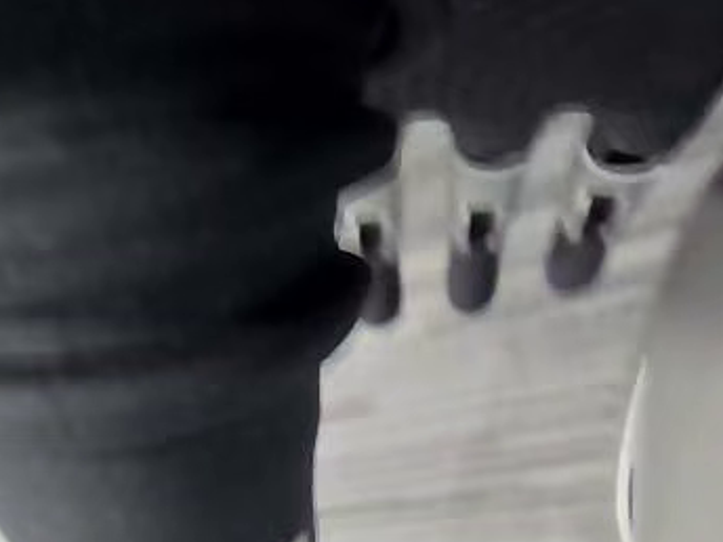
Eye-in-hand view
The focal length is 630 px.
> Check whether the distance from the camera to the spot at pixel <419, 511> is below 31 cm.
no
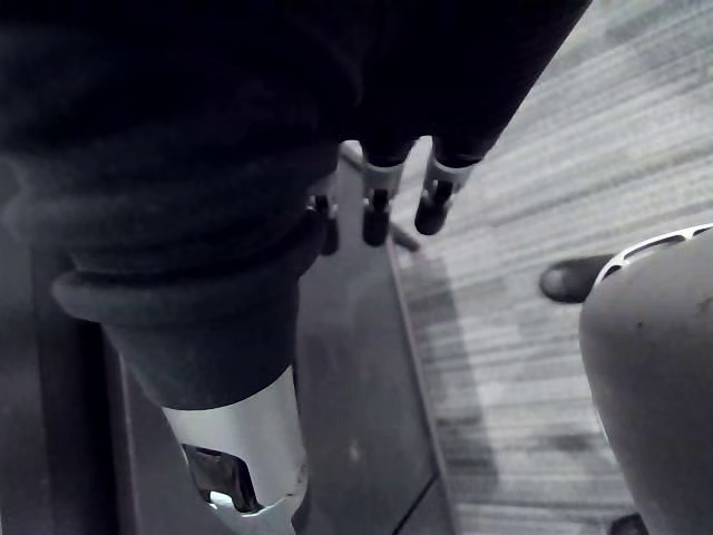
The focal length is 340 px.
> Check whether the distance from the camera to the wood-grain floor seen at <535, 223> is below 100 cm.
yes
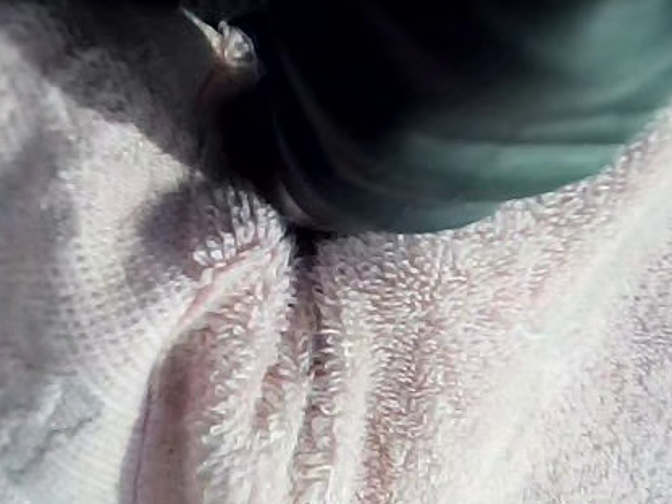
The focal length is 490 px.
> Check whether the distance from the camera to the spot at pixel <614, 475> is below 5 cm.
no
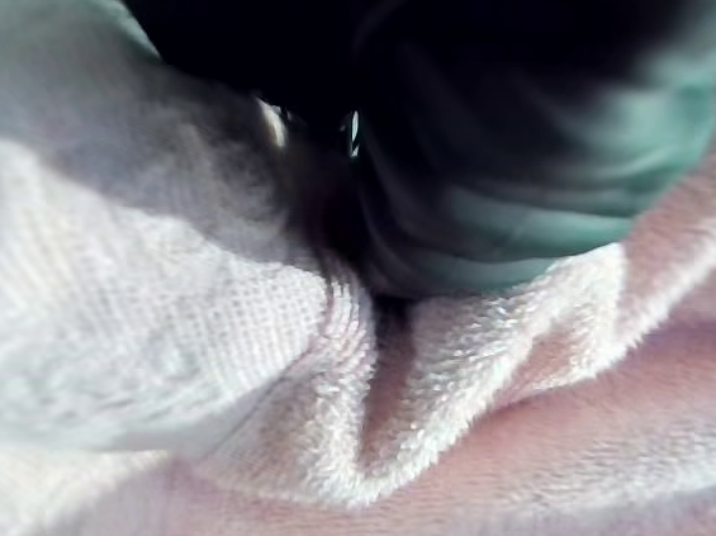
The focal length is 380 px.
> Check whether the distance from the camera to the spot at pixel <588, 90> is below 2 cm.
no
